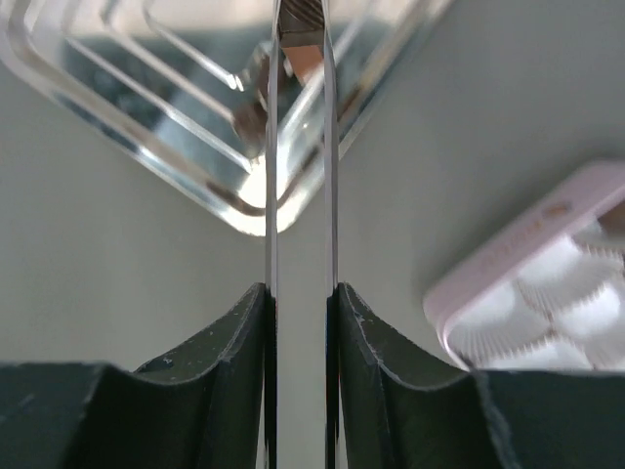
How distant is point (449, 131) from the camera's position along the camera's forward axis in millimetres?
281

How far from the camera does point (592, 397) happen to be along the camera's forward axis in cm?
3.2

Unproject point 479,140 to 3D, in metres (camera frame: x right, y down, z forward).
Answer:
(0.123, -0.072, 0.281)

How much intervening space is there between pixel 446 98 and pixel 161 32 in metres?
0.212

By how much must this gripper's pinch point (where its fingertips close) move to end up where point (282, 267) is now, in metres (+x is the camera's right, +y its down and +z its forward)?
(-0.020, 0.004, 0.162)

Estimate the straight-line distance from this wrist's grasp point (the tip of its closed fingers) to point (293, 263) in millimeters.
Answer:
161

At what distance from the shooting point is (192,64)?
278 mm

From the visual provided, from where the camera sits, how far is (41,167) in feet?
0.987

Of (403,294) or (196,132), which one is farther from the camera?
(403,294)

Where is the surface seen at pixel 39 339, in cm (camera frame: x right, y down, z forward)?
(-24.4, 9.1, 33.7)

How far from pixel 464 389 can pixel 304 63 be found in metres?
0.260

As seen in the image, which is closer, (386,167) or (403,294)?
(386,167)

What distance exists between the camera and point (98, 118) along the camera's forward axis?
28.5 centimetres

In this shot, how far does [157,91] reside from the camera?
28.3cm

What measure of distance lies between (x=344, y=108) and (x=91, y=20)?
19.4 centimetres

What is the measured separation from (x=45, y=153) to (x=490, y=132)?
0.342 m

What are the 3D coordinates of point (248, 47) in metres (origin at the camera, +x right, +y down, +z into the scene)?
(-0.046, -0.137, 0.273)

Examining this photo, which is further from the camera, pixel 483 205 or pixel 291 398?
pixel 291 398

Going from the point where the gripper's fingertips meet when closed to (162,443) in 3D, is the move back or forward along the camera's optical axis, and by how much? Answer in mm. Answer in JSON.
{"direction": "back", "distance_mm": 105}

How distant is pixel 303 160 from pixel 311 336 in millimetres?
146

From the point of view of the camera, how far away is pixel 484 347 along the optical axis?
29.1 cm

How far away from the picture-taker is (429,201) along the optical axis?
11.55 inches

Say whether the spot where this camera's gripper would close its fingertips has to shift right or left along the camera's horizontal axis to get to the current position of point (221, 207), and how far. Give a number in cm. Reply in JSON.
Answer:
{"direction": "left", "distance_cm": 6.6}

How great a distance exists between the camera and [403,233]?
30.0cm

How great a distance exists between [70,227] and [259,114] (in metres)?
0.182
